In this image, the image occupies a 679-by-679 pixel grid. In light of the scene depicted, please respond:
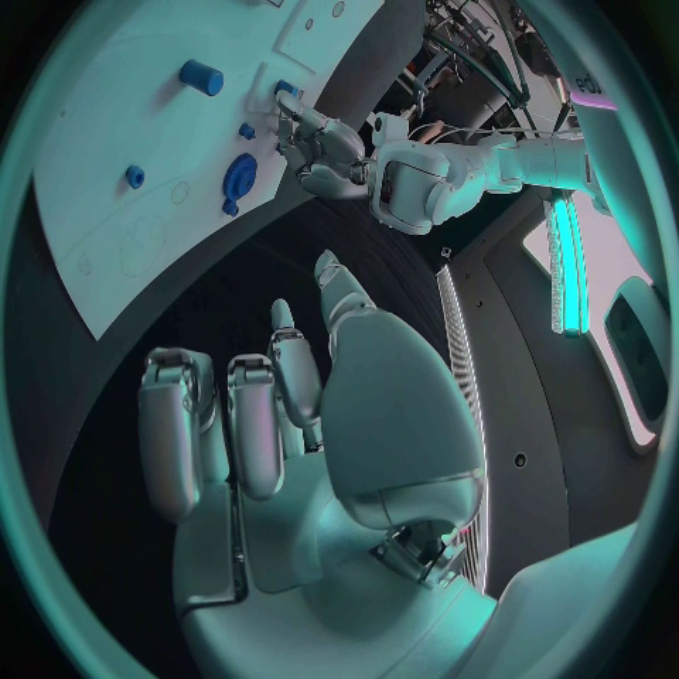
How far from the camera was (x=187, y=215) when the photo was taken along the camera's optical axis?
0.185 meters

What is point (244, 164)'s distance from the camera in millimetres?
208

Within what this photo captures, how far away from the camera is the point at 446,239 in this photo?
8.199 feet

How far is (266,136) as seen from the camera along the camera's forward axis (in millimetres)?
217

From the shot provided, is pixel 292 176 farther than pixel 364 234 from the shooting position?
No

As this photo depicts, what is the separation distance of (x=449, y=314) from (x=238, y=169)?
2.618 metres

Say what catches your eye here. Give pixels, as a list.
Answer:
- lit strip (569, 263)

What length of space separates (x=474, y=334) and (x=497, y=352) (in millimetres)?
369

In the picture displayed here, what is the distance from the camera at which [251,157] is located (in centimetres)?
21.3

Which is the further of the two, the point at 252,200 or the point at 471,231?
the point at 471,231

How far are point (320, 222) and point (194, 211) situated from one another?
1.096 meters

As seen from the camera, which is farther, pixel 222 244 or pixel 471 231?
pixel 471 231

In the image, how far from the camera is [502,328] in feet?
4.667

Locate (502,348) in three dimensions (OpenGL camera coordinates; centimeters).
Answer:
(155.1, -7.0, -134.8)

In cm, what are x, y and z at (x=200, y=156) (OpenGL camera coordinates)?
(-14.8, 16.2, -14.3)

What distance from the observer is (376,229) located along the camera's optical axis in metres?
1.840

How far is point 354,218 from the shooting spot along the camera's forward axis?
1.568 metres

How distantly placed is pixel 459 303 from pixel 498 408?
1311 millimetres
